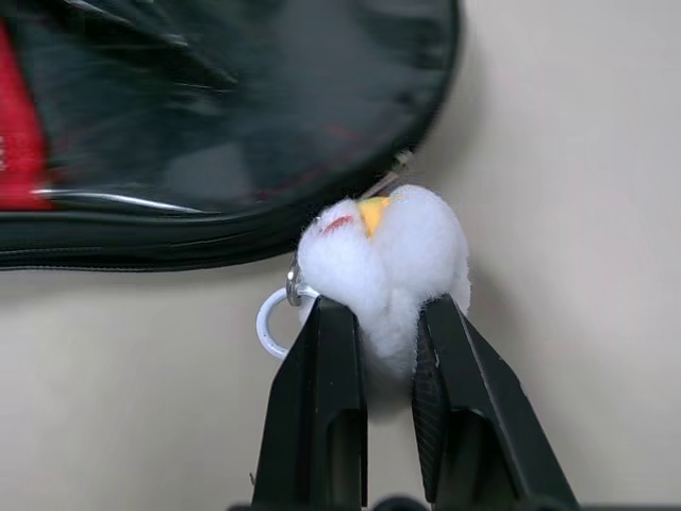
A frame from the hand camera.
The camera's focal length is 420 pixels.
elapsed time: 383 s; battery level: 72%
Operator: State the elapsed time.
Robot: 383 s
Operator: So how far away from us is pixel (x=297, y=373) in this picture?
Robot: About 6.6 cm.
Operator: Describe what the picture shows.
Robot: A black gripper holds a fluffy white plush charm with a yellow beak-like part, next to a dark zippered case on a pale surface.
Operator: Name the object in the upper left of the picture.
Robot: A dark zippered case
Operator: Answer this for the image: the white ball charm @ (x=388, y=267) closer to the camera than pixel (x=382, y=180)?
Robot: yes
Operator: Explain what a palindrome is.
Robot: A palindrome is a word or phrase that reads the same forwards and backwards.
